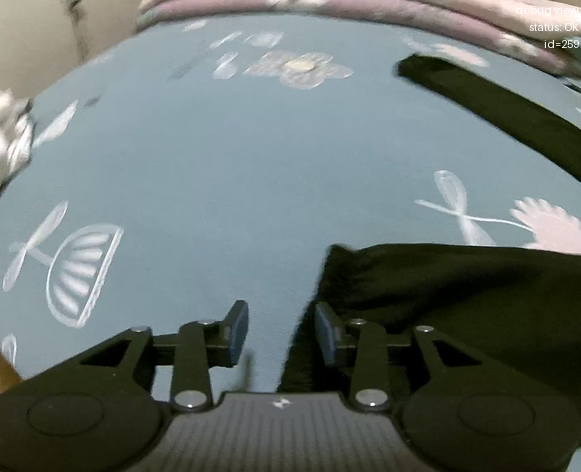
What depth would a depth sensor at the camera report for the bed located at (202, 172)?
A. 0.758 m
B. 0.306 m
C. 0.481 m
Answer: B. 0.306 m
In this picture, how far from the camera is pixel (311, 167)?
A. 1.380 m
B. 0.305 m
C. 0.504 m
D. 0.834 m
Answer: B. 0.305 m
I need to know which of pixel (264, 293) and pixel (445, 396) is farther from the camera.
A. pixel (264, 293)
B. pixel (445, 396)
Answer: A. pixel (264, 293)
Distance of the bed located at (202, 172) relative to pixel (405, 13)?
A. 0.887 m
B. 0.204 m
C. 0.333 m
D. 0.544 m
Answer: A. 0.887 m
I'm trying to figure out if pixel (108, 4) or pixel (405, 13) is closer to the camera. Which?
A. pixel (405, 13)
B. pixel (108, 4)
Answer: A. pixel (405, 13)
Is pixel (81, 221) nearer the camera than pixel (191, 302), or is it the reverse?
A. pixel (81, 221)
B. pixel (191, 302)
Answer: B. pixel (191, 302)
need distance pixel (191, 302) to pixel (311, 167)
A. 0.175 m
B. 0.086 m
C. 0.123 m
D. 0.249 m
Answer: A. 0.175 m
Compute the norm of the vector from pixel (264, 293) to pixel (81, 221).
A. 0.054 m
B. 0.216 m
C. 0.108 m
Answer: B. 0.216 m
